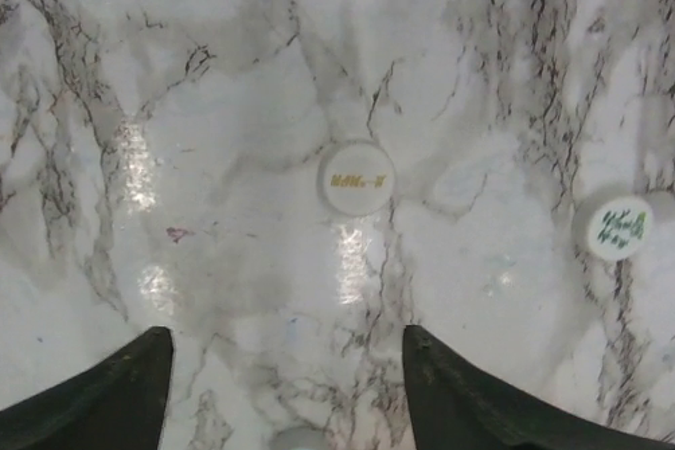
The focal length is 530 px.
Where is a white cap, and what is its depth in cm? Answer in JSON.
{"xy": [359, 177], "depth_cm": 20.9}
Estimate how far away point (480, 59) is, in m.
0.20
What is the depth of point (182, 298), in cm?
23.3
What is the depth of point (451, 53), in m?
0.20
